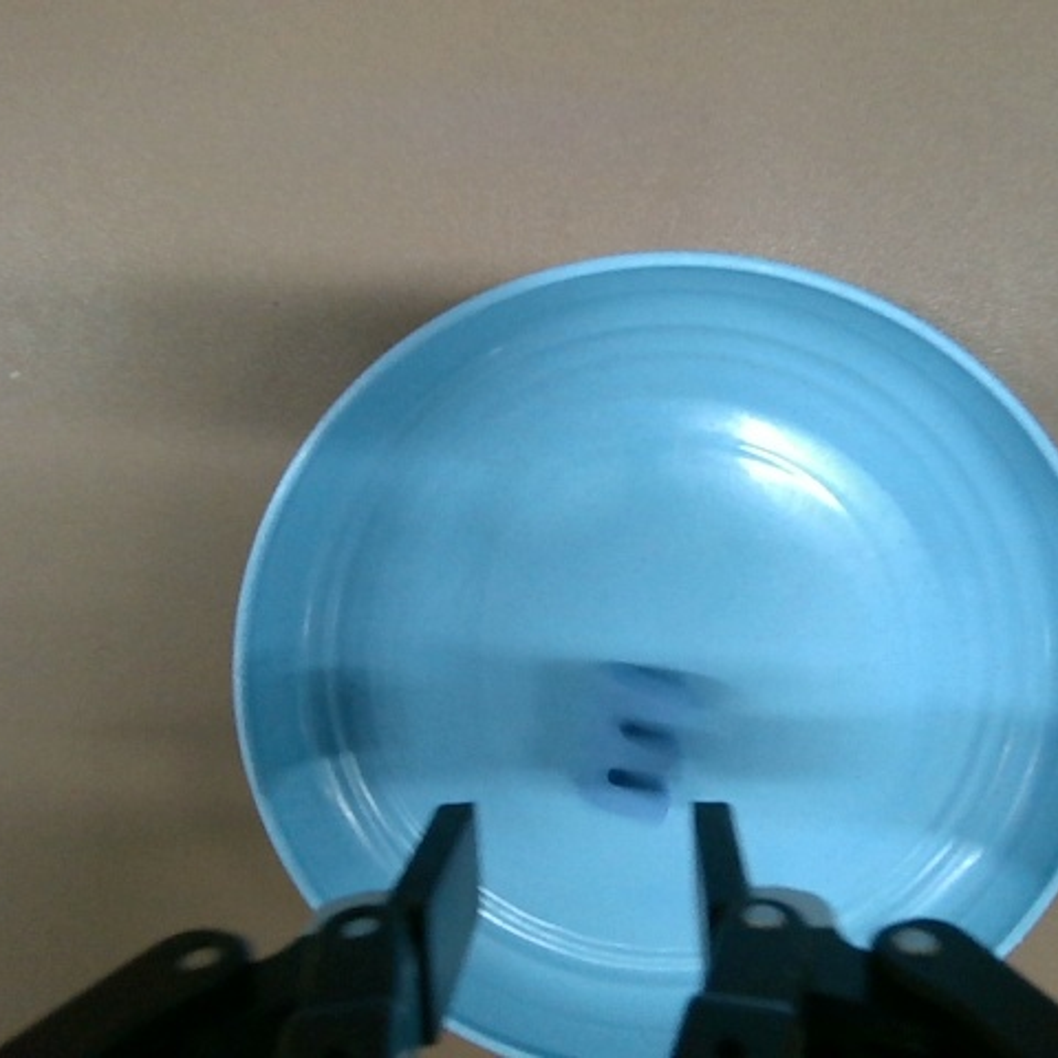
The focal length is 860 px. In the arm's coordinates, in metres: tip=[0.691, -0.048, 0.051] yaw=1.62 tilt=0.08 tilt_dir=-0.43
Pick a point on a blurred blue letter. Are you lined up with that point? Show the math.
Blurred blue letter: pixel (635, 752)
Spot straight below the gripper: (600, 742)
Error right in the image ≈ 0.009 m
Error up in the image ≈ -0.001 m
Image right, in the arm's axes = (cos(yaw), sin(yaw)) = (cos(1.62), sin(1.62)) = (-0.049, 0.999)
Image up, in the arm's axes = (-sin(yaw), cos(yaw)) = (-0.999, -0.049)
Move = error right * image right + error up * image up = 0.009 * (-0.049, 0.999) + (-0.001) * (-0.999, -0.049) = (0.001, 0.009) m
Goal = tip + move = (0.691, -0.048) + (0.001, 0.009) = (0.692, -0.039) m
Length of the move = sqrt(0.001^2 + 0.009^2) = 0.009 m
Lined up (within 0.02 m)? 0.009 < 0.02, so yes
